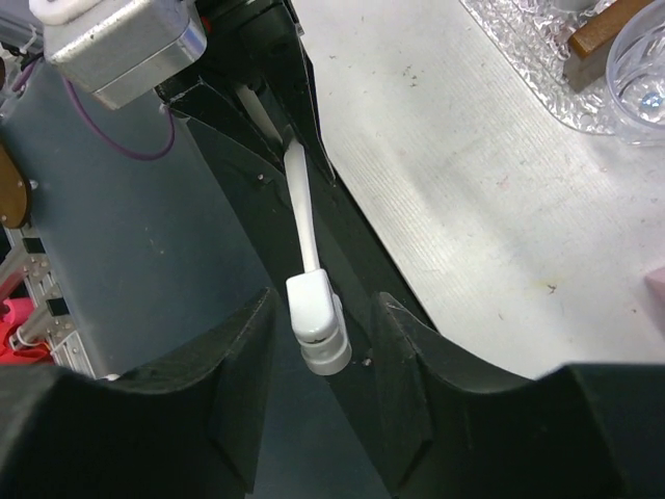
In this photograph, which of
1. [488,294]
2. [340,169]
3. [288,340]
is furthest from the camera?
[288,340]

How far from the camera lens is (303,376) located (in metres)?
0.464

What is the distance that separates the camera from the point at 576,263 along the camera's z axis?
0.342 metres

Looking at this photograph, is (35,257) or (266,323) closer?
(266,323)

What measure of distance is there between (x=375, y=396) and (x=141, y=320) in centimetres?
36.3

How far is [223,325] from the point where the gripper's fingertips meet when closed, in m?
0.050

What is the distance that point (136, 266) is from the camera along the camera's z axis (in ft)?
1.947

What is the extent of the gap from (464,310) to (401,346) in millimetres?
316

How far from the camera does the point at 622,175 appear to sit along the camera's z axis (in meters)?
0.326

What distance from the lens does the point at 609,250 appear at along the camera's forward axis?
33.1 centimetres

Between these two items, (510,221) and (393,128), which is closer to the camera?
(510,221)

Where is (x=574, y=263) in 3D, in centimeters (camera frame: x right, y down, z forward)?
(20.6, 1.3, 34.3)

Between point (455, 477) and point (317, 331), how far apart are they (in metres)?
0.065

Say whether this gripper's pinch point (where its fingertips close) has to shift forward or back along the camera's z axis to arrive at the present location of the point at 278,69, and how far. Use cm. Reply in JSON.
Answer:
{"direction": "forward", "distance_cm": 3.8}

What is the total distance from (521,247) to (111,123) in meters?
0.592

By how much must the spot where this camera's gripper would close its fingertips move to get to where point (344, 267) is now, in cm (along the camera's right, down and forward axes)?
(1.8, 0.2, 29.1)

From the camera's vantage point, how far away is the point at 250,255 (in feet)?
1.632

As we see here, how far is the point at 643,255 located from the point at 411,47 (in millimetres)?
277

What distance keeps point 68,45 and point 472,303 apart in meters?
0.355

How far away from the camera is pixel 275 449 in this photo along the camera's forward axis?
0.484 meters

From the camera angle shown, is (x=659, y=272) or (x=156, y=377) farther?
(x=659, y=272)

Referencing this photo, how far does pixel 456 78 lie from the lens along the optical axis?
38.5cm

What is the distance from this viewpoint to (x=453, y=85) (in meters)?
0.386

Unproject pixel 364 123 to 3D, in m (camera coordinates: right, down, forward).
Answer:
(0.035, -0.131, 0.428)

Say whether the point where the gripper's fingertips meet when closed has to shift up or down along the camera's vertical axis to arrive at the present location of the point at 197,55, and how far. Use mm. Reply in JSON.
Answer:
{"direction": "up", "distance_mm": 79}

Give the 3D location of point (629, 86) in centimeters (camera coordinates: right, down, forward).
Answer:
(23.7, -12.8, 32.1)

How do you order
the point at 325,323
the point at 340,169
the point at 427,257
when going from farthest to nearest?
the point at 340,169
the point at 427,257
the point at 325,323
